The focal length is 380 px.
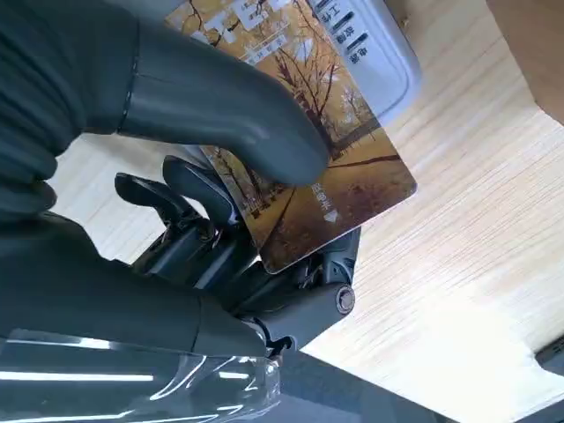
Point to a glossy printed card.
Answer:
(334, 168)

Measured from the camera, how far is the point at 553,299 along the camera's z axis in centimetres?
27.2

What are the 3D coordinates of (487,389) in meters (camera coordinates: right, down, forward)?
(0.207, 0.180, 0.361)

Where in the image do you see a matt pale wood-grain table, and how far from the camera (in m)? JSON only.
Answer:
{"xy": [492, 229], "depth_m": 0.215}

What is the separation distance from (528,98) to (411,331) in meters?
0.179

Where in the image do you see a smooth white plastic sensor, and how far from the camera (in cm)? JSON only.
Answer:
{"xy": [377, 53], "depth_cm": 12.6}

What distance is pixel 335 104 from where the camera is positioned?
4.43 inches

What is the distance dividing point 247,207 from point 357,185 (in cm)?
3.6

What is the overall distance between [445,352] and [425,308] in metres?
0.075

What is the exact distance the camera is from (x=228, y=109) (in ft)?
0.265

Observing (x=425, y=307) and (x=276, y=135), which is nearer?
(x=276, y=135)

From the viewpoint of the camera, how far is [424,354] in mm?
297

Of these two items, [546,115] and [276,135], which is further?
[546,115]

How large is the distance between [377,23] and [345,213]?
0.207 ft

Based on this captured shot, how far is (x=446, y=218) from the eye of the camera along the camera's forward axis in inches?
8.07

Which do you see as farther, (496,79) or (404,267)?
(404,267)

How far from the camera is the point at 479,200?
0.200m

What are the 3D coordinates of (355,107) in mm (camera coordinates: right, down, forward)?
(22, -31, 111)

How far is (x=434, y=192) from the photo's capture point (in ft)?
0.633

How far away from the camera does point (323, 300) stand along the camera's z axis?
0.118m
